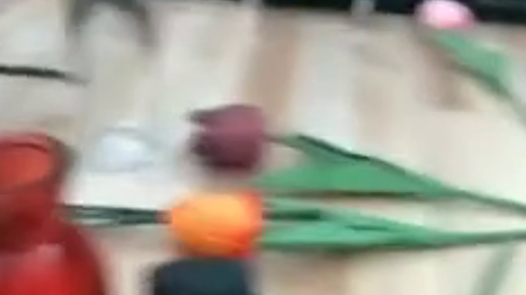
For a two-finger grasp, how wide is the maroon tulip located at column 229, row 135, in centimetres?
Close to 4.2cm.

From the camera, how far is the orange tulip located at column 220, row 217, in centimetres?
I'd say 32.8cm.

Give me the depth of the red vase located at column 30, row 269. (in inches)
8.2in.

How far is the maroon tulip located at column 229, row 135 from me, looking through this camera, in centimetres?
I'd say 40.9cm.

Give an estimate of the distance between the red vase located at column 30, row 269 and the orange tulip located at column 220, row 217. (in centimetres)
My estimate is 12.9cm.

